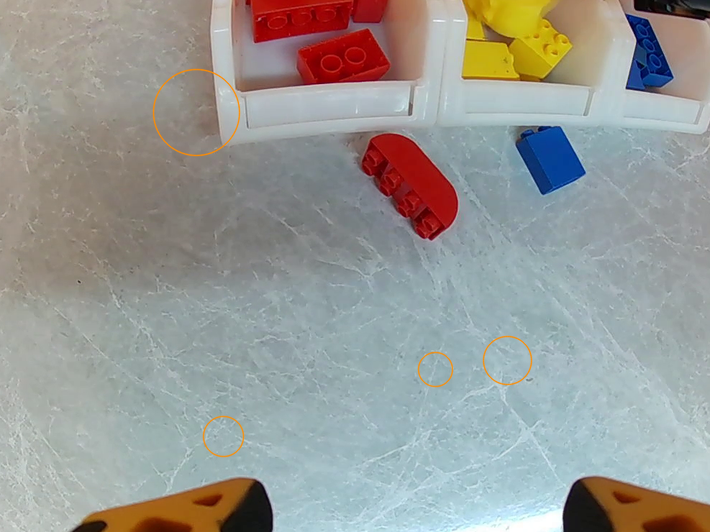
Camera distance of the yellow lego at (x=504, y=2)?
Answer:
About 26.8 cm.
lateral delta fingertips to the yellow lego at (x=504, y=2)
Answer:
7.8 cm right.
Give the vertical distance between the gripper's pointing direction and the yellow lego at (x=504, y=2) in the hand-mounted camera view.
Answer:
10.4 cm up.
